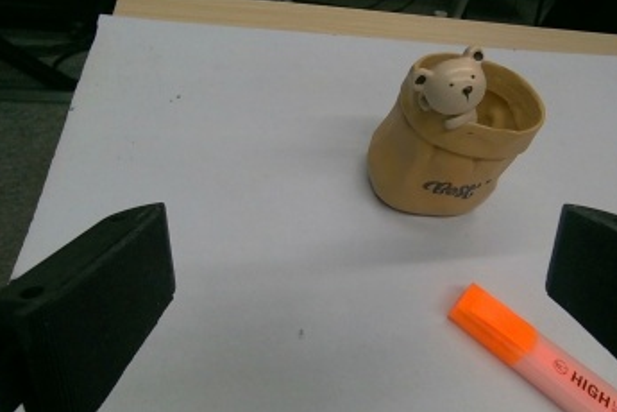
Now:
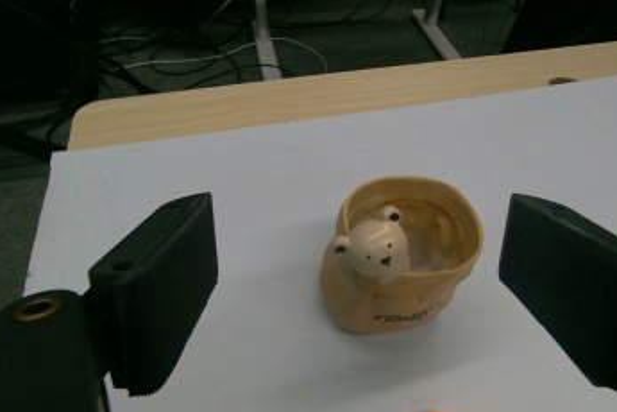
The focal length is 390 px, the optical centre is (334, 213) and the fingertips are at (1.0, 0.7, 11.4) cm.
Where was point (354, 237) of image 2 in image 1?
[436, 69]
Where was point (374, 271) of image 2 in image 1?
[451, 103]
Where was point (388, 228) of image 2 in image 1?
[471, 65]
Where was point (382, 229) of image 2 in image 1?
[465, 65]
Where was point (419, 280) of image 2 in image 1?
[484, 133]
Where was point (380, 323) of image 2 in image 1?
[427, 193]
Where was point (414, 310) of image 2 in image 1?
[465, 181]
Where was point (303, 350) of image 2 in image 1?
[343, 216]
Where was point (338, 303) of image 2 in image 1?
[387, 171]
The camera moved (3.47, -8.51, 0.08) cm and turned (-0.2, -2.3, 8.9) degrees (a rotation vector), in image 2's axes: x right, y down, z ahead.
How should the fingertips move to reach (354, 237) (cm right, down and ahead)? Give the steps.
Match in image 1: (436, 69)
Lens distortion: small
Without the rotation = (436, 69) rotated by (0.2, 2.3, -8.9) degrees = (429, 51)
Parallax in y = 51 - 237 = -186 px
Pixels from centre = 51 - 213 = -162 px
Depth = (focal length * move down - pixels from centre * move ahead) / parallax = (390 * (-8.51) - (-162) * 0.08) / (-186) = (-3318.9 - (-12.96)) / (-186) = -3305.94 / (-186) = 17.8 cm
Right of the camera = (x - centre x) * depth / focal length = (354 - 334) * 17.8 / 390 = 0.9 cm
Down from the camera = (y - centre y) * depth / focal length = (237 - 213) * 17.8 / 390 = 1.1 cm
Offset = (right, down, depth) - fingertips = (0.9, 1.1, 17.8) - (1.0, 0.7, 11.4) = (-0.1, 0.4, 6.4) cm
Between the fingers? no
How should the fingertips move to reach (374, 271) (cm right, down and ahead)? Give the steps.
Match in image 1: (451, 103)
Lens distortion: small
Without the rotation = (451, 103) rotated by (0.2, 2.3, -8.9) degrees = (449, 82)
Parallax in y = 82 - 271 = -189 px
Pixels from centre = 82 - 213 = -131 px
Depth = (focal length * move down - pixels from centre * move ahead) / parallax = (390 * (-8.51) - (-131) * 0.08) / (-189) = (-3318.9 - (-10.48)) / (-189) = -3308.42 / (-189) = 17.5 cm
Right of the camera = (x - centre x) * depth / focal length = (374 - 334) * 17.5 / 390 = 1.8 cm
Down from the camera = (y - centre y) * depth / focal length = (271 - 213) * 17.5 / 390 = 2.6 cm
Offset = (right, down, depth) - fingertips = (1.8, 2.6, 17.5) - (1.0, 0.7, 11.4) = (0.8, 1.9, 6.1) cm
Between the fingers? no
